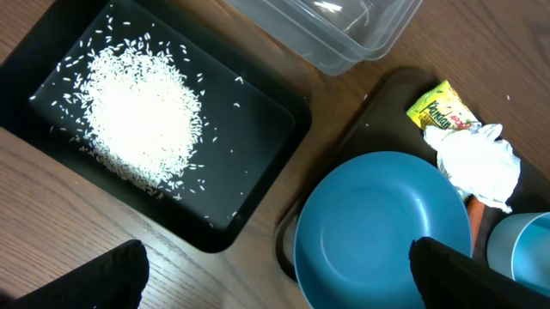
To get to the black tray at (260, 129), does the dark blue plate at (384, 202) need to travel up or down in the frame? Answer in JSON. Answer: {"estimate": "up"}
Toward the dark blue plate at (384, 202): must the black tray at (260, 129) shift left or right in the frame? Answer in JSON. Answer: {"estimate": "right"}
